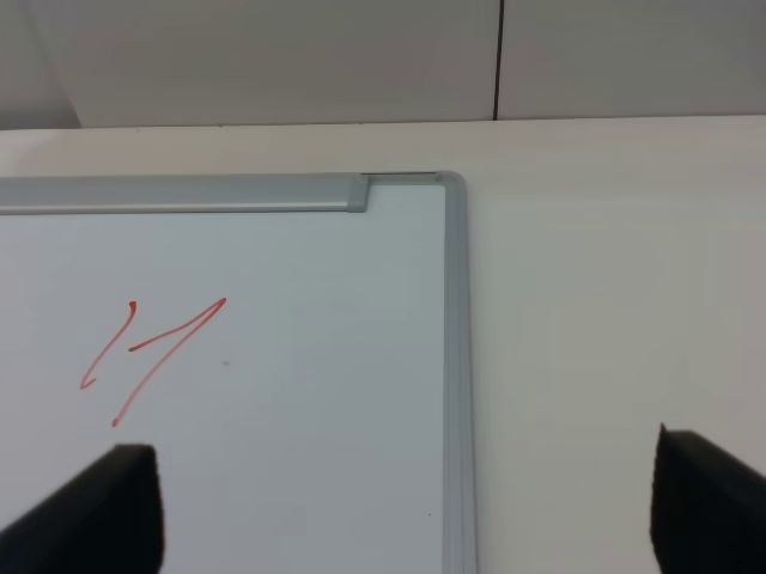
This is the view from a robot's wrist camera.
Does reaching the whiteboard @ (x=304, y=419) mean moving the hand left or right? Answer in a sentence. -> In the photo, the whiteboard @ (x=304, y=419) is found to the left of the gripper.
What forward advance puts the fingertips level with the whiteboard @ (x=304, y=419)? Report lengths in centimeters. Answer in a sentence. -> Along the tool axis, the whiteboard @ (x=304, y=419) sits beyond the tool tip by 26.4 centimeters.
